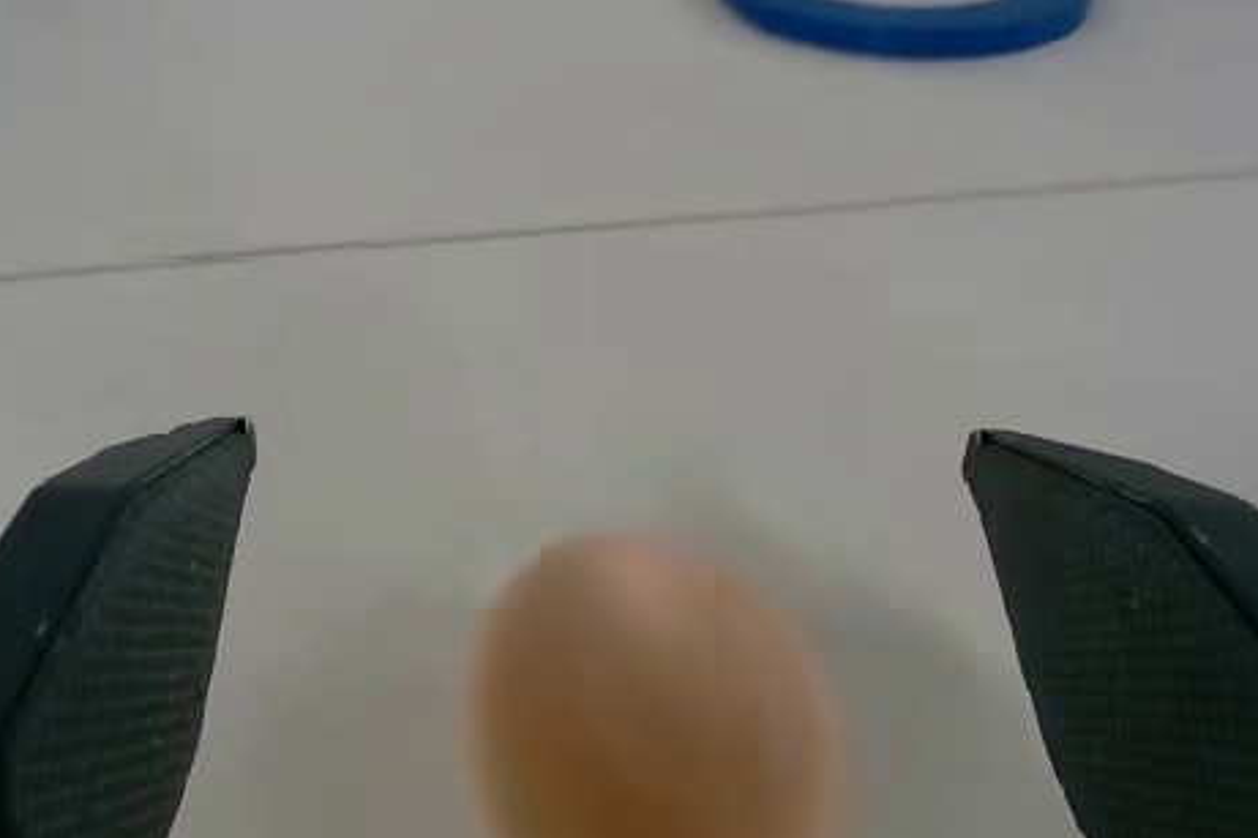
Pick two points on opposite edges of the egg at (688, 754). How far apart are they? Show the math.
True size ≈ 4.5 cm
Opposite edges: (470, 754), (844, 754)
Size in the image = 844 - 470 = 374 px
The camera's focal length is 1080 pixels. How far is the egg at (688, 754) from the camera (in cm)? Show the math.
Depth = focal length · true size / size in the image = 1080 · 4.5 / 374 = 13.0 cm
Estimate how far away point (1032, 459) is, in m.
0.092
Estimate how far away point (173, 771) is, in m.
0.080
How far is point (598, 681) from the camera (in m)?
0.134
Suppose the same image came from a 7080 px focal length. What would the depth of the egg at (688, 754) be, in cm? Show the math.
Depth = focal length · true size / size in the image = 7080 · 4.5 / 374 = 85.2 cm
